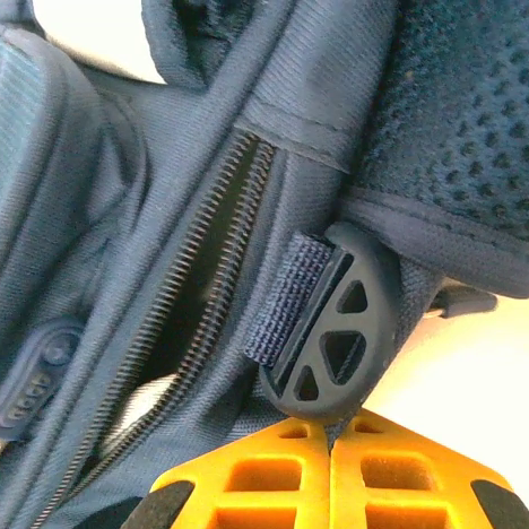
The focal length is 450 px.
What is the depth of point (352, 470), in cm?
6.7
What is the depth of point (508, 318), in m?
0.132
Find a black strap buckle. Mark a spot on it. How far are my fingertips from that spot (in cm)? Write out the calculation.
Where the fingertips would meet: pixel (334, 429), depth: about 9.4 cm
Black strap buckle: pixel (337, 353), depth: about 8.1 cm
Forward = object depth - fingertip depth = 8.1 - 9.4 = -1.3 cm
Right of the fingertips: about 0.1 cm
Down from the fingertips: about -1.8 cm
Distance = sqrt(forward^2 + right^2 + down^2) = sqrt((-1.3)^2 + 0.1^2 + (-1.8)^2) = 2.2 cm
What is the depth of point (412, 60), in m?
0.090
